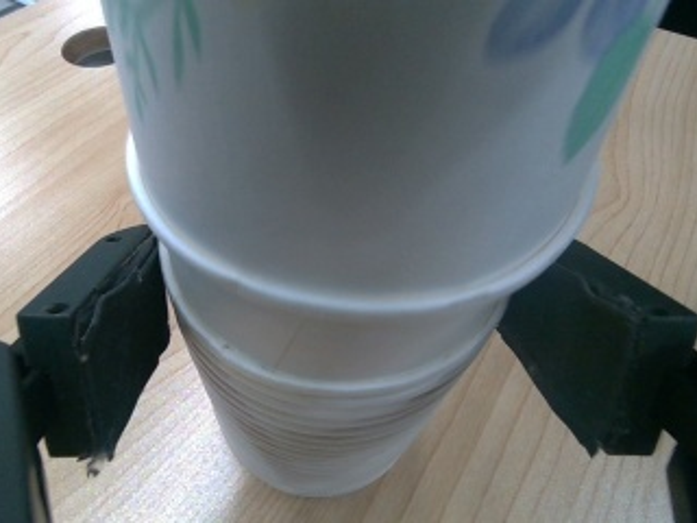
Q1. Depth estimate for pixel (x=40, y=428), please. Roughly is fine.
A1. 6 centimetres.

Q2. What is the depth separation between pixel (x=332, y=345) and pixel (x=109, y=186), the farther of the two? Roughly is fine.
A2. 16 centimetres.

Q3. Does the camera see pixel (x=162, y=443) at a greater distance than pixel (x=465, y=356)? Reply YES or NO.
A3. YES.

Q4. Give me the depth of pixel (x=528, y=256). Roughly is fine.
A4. 6 centimetres.

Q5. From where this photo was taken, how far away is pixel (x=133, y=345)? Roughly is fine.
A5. 8 centimetres.

